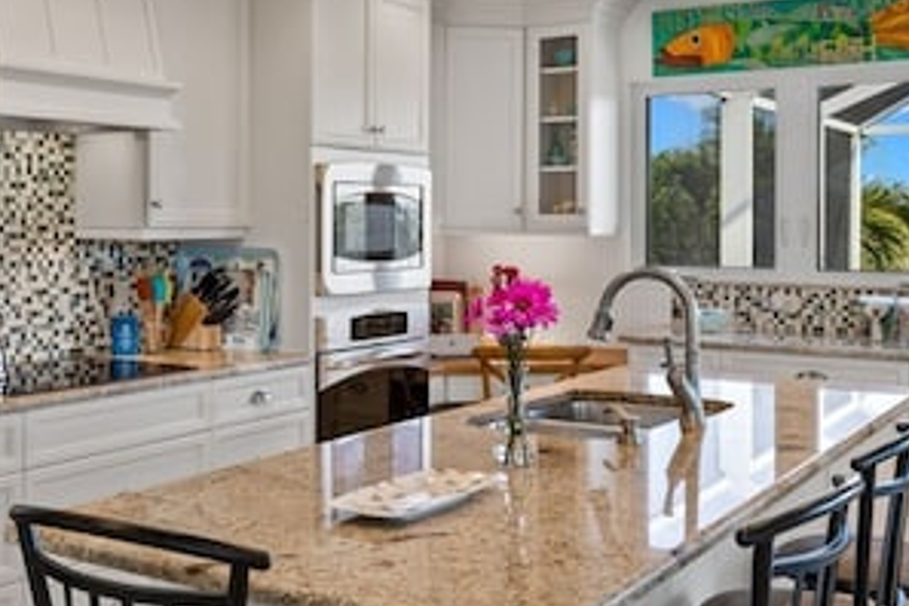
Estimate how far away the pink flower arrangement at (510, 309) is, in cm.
276.3
